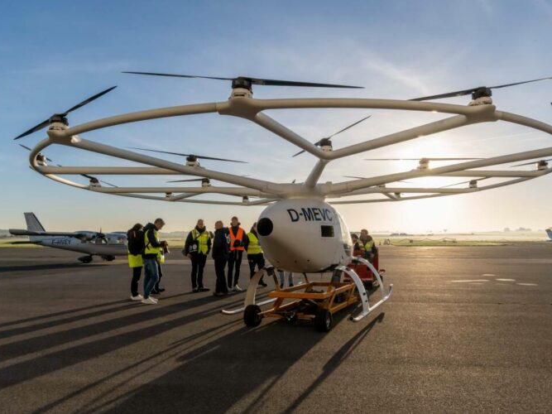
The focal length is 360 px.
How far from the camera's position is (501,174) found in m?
8.58

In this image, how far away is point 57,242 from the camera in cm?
2475

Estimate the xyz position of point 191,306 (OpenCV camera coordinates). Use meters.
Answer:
(-2.12, 2.53, 9.28)

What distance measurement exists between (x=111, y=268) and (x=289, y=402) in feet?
63.6

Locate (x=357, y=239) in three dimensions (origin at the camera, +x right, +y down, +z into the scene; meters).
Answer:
(2.88, 1.15, 12.40)

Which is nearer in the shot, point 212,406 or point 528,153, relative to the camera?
point 212,406

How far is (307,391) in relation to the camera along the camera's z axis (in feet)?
12.9

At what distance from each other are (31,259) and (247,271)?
63.6 ft

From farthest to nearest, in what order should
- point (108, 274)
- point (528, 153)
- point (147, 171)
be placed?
1. point (108, 274)
2. point (147, 171)
3. point (528, 153)

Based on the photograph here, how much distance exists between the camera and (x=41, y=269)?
20246mm

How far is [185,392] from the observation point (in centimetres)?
403

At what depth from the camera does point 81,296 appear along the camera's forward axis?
11011 millimetres

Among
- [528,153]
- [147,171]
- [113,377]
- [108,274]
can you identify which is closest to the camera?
[113,377]

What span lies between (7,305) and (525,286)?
50.9 feet

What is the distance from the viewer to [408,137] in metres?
5.23

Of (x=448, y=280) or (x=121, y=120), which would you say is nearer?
(x=121, y=120)

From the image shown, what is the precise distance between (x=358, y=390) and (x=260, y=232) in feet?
11.5

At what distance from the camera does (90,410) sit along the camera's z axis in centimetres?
370

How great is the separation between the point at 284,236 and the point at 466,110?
3.69 meters

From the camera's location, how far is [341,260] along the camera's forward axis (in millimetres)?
8224

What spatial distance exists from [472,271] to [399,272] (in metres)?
3.79

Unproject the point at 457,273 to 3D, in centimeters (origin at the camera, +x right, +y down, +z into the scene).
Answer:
(831, 305, 1576)
